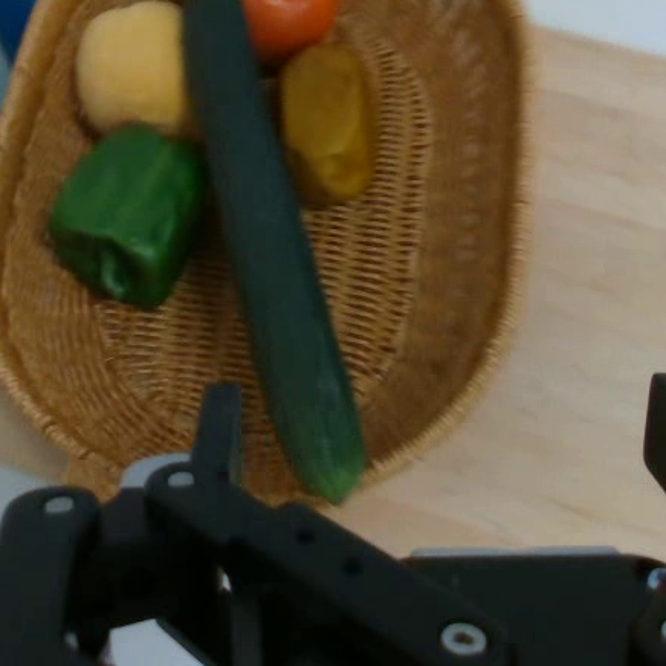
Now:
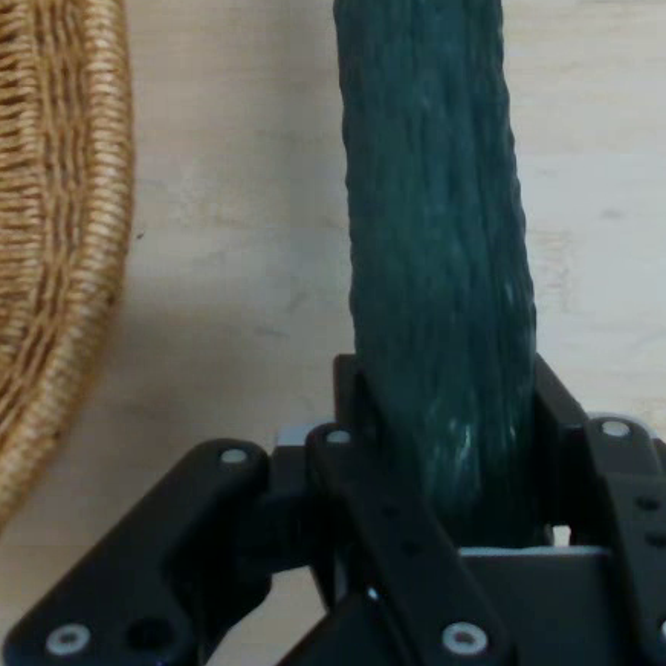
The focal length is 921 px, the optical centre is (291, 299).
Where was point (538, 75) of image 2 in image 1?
out of view
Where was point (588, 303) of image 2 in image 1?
out of view
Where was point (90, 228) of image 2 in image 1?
[503, 322]
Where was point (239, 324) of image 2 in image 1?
[508, 404]
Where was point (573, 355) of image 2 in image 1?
out of view
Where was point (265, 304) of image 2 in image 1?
[526, 398]
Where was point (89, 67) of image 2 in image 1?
[514, 246]
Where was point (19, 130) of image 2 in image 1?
[408, 261]
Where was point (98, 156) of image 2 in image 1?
[512, 289]
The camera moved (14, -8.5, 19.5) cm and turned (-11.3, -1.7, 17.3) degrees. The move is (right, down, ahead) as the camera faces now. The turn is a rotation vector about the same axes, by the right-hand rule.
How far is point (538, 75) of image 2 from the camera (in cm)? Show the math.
Same point in image 1: out of view, so can't triangulate
Depth ≈ 28.5 cm
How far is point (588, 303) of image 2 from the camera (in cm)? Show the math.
Same point in image 1: out of view, so can't triangulate
Depth ≈ 27.0 cm
